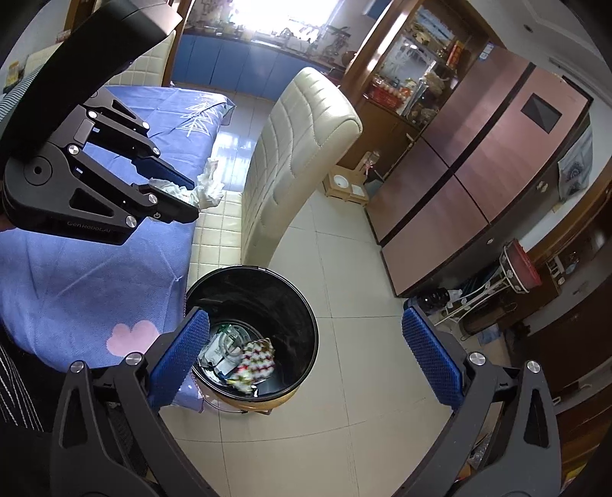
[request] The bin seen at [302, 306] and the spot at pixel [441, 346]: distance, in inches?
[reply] 13.0 in
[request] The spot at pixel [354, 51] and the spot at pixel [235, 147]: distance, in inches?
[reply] 101.7 in
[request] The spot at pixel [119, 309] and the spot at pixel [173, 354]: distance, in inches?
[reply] 8.0 in
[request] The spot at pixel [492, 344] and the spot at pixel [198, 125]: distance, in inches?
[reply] 111.5 in
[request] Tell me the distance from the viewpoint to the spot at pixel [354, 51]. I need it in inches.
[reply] 101.1 in
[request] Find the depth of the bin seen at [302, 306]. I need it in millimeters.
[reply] 393 mm
